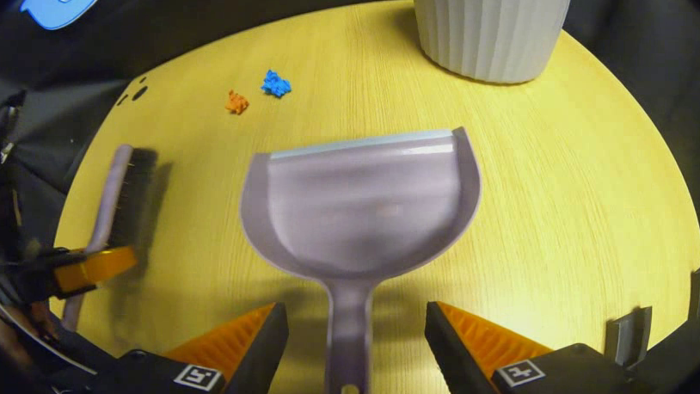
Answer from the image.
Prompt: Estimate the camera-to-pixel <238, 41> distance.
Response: About 458 mm

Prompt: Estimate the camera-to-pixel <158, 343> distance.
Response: About 213 mm

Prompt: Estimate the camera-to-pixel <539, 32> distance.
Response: About 177 mm

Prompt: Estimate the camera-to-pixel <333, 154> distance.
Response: About 249 mm

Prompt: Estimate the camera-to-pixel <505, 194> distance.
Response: About 213 mm

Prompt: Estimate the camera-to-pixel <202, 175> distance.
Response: About 301 mm

